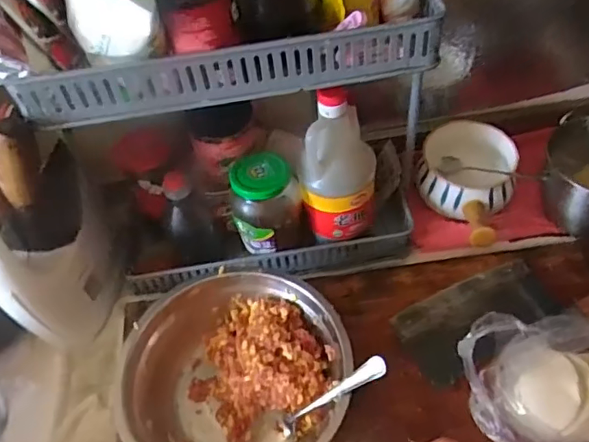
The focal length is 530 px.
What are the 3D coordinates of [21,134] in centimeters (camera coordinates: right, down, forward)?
(-21.0, -6.6, 42.3)

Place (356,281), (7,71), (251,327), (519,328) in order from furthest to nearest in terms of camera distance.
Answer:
(356,281) → (251,327) → (519,328) → (7,71)

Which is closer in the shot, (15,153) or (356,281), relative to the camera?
(15,153)

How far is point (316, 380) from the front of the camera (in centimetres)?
49.7

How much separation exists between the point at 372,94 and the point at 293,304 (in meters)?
0.406

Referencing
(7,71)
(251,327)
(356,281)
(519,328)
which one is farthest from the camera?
(356,281)

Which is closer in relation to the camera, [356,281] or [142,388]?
[142,388]

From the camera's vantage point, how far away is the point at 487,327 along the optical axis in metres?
0.478

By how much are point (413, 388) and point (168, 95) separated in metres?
0.356

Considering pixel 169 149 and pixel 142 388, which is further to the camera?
pixel 169 149

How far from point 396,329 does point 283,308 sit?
4.79 inches

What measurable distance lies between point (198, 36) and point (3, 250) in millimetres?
272

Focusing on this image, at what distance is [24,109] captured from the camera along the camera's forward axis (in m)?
0.422

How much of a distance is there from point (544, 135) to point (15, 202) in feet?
1.660

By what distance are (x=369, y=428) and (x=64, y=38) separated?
1.413 ft

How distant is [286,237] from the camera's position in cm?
61.3

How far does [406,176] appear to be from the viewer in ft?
2.104

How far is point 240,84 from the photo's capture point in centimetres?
43.2

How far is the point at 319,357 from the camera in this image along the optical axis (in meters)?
0.518

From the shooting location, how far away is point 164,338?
0.521m

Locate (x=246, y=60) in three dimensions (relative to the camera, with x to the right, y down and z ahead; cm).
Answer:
(-3.7, -12.5, 41.8)

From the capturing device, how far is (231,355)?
0.533 m

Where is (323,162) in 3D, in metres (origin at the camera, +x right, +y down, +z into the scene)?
(0.031, -0.062, 0.564)
